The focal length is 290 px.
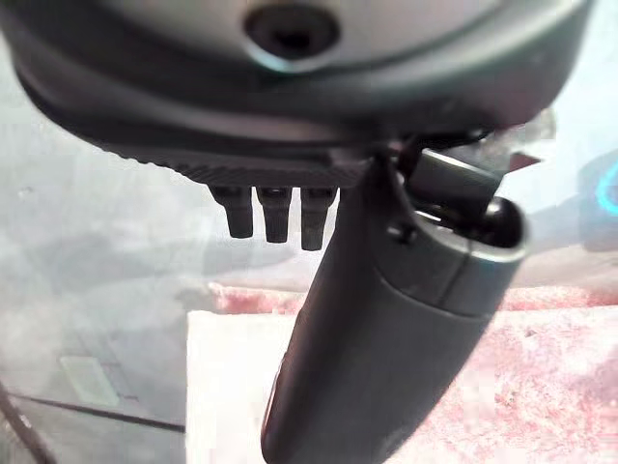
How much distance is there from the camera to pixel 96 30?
0.130 ft

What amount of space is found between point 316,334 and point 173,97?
0.179 ft

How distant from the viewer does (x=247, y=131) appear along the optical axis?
0.168 ft

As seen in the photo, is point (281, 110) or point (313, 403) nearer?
point (281, 110)

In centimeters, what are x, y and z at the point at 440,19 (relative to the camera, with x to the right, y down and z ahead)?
(1.6, -2.8, 3.6)

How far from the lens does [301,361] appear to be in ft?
0.241

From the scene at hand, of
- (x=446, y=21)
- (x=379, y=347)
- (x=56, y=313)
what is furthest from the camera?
(x=56, y=313)

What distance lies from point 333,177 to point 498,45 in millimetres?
46

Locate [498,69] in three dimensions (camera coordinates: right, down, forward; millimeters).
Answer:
(26, -24, 40)

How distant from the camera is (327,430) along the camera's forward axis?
7.3 cm

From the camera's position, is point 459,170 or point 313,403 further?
point 313,403

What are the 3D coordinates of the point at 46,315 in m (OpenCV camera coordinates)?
(-0.398, 0.111, 0.436)

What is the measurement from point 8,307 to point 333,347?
652 millimetres

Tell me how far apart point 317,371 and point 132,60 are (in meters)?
0.068

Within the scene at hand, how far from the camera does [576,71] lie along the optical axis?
0.481ft

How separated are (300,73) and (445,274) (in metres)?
0.038

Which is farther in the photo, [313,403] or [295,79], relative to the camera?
[313,403]

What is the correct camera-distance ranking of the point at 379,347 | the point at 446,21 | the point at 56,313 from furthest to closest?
the point at 56,313 > the point at 379,347 > the point at 446,21

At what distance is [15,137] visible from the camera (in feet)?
1.018

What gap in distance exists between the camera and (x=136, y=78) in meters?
0.044

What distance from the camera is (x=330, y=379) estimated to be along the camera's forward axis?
0.066m

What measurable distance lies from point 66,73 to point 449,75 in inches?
2.31

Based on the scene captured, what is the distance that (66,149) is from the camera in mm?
293
